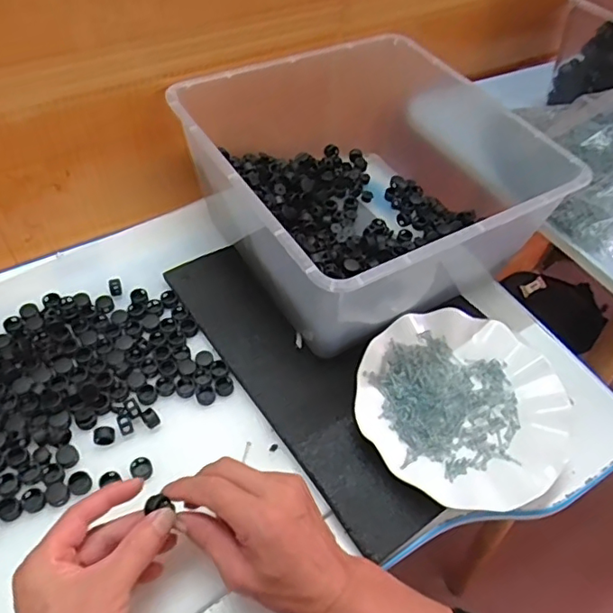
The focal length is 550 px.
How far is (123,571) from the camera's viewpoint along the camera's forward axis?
346 millimetres

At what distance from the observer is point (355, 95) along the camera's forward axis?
67.2cm

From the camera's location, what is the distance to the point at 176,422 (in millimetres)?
484

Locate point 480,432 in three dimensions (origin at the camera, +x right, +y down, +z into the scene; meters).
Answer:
(0.153, 0.111, 0.487)

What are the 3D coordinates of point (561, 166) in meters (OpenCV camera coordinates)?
(0.247, -0.136, 0.537)

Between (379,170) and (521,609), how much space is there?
876mm

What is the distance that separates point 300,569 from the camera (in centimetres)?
36.5

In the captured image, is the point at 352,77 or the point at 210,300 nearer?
the point at 210,300

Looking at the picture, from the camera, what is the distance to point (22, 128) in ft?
1.633

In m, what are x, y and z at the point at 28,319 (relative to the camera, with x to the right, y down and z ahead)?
(-0.266, 0.012, 0.530)

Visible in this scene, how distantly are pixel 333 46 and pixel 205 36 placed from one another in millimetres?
164

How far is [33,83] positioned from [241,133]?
0.729ft

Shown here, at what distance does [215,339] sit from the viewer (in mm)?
535

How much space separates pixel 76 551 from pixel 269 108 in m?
0.486

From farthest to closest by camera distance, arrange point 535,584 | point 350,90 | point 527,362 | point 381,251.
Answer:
point 535,584
point 350,90
point 381,251
point 527,362

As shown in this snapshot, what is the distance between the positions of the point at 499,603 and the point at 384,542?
77.3cm

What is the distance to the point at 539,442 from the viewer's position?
18.80 inches

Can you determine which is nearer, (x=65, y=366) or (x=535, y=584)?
(x=65, y=366)

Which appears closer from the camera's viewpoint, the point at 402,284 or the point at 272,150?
the point at 402,284

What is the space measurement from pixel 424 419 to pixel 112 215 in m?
0.398

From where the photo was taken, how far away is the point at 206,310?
55.2 cm

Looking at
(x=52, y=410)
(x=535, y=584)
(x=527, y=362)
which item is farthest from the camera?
(x=535, y=584)

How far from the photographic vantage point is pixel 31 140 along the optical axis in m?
0.509
